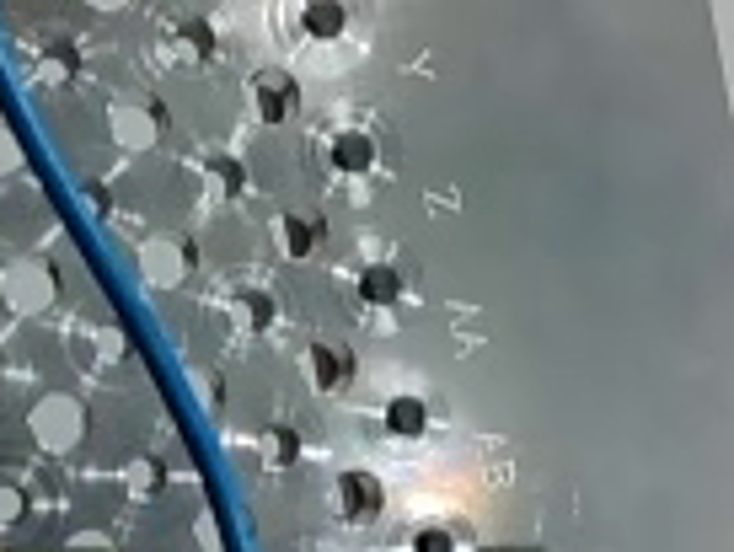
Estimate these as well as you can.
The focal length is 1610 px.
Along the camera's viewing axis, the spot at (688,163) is 26 centimetres out.
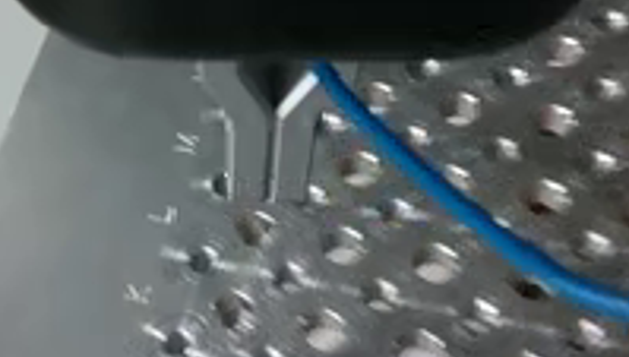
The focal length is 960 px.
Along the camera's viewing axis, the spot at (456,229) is 22 centimetres out.
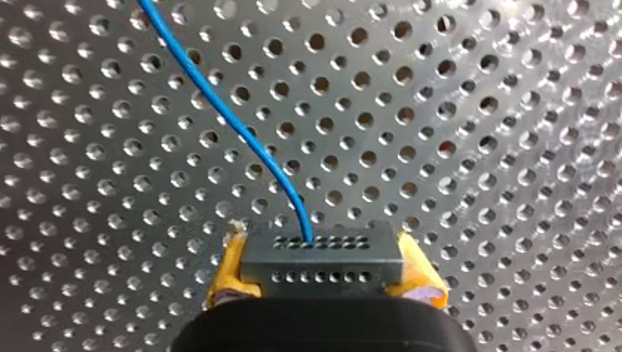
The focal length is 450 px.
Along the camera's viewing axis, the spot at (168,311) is 27 centimetres out.
